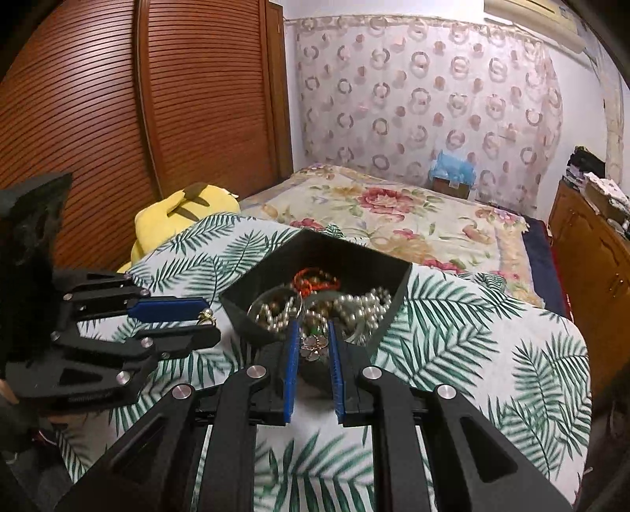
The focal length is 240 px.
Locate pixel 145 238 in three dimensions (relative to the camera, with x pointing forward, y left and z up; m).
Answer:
(0.520, 0.440, 0.072)

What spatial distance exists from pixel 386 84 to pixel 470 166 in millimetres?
935

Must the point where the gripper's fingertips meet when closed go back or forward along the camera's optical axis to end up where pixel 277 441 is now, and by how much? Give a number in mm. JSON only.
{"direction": "forward", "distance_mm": 19}

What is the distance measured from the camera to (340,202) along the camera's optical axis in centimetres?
111.0

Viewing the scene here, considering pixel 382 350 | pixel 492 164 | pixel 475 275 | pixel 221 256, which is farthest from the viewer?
pixel 492 164

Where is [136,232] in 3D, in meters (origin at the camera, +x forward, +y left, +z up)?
(0.528, 0.483, 0.091)

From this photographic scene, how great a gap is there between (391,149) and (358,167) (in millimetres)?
351

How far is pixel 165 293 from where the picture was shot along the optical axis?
285 mm

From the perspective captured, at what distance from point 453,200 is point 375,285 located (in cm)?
114.9

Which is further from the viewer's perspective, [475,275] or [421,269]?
[475,275]

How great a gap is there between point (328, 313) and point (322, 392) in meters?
0.079

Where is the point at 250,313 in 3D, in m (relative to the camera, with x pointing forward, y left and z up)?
(0.232, 0.063, -0.047)

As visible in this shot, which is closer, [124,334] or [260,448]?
[260,448]

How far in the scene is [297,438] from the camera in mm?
150

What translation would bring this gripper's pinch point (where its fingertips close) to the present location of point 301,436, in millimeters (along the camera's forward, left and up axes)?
(22, 10, -93)

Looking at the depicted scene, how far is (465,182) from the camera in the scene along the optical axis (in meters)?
1.503

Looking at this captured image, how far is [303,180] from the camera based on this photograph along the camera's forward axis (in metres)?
1.247

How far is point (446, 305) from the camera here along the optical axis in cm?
23.9

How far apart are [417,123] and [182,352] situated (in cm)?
207.2

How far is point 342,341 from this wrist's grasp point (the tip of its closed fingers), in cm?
3.2

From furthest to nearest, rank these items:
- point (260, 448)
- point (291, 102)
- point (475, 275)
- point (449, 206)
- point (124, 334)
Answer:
point (291, 102)
point (449, 206)
point (475, 275)
point (124, 334)
point (260, 448)

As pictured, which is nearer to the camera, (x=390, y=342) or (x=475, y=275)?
(x=390, y=342)

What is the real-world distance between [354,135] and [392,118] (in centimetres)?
37.8

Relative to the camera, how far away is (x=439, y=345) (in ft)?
0.664

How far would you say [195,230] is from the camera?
41.3 centimetres

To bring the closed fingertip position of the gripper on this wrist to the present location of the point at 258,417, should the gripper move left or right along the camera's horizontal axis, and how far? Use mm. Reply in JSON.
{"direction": "left", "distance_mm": 18}

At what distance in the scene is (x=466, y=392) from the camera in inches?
6.29
